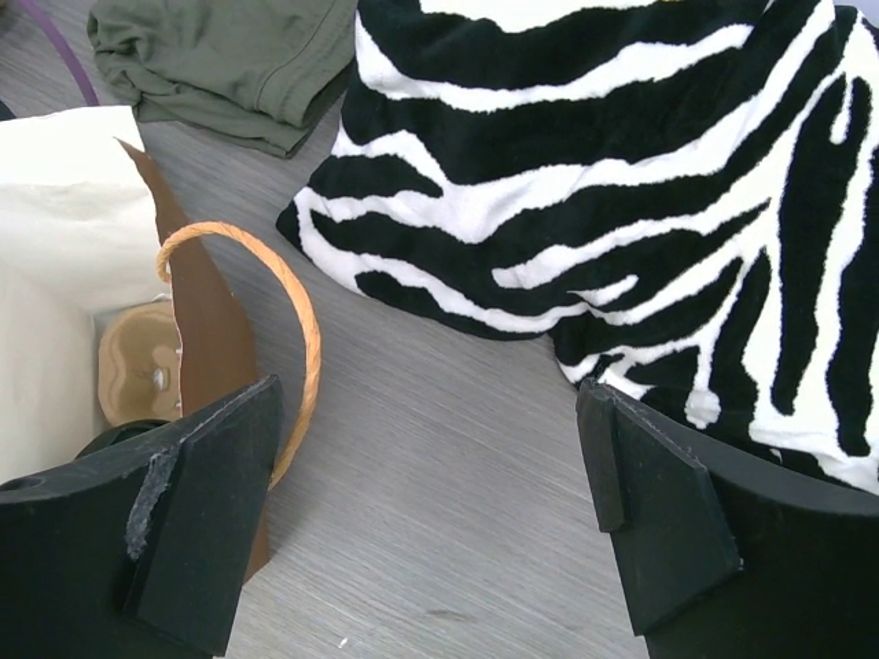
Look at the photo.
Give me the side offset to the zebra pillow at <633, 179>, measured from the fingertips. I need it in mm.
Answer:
right 133 mm
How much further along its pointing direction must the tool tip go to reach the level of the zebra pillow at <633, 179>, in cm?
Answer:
~23.2 cm
